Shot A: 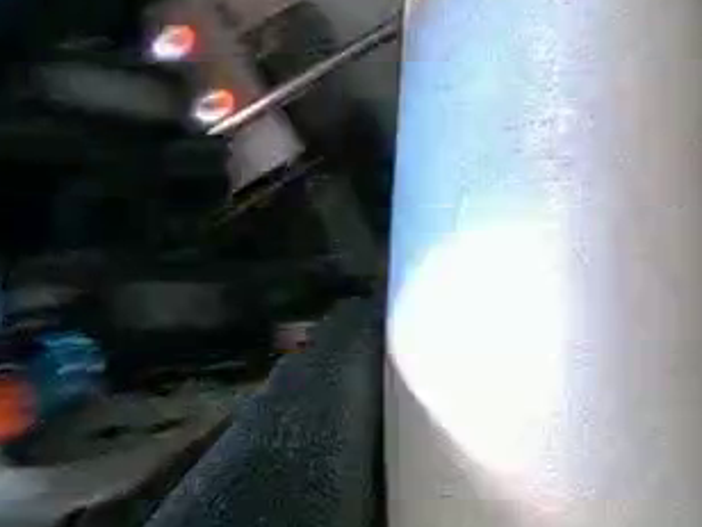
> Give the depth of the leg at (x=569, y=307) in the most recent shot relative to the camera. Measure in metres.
0.080 m
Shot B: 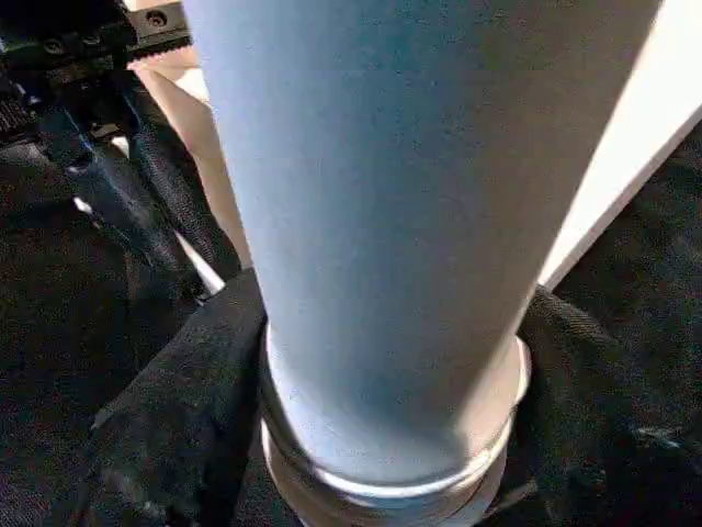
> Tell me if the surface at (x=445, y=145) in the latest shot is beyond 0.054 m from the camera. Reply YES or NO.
NO
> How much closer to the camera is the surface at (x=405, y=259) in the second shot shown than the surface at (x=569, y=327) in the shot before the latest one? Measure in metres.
0.029 m
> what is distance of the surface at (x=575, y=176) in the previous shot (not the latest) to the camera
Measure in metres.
0.084 m
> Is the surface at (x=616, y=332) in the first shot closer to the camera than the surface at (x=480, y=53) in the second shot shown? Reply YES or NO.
NO
